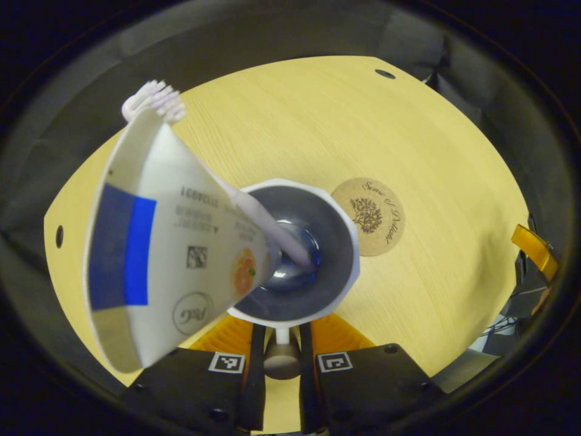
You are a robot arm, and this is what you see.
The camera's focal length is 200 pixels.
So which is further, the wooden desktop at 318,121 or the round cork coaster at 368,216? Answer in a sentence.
I'd go with the wooden desktop.
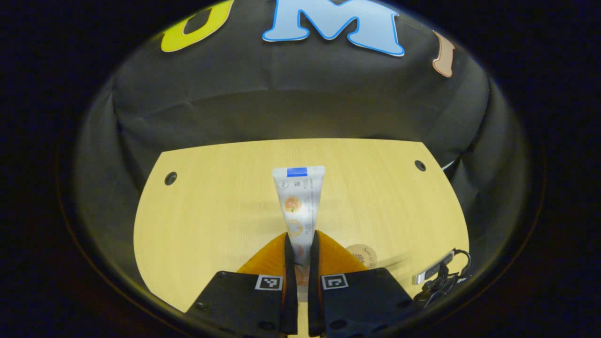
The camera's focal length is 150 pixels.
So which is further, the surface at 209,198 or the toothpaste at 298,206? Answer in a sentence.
I'd go with the surface at 209,198.
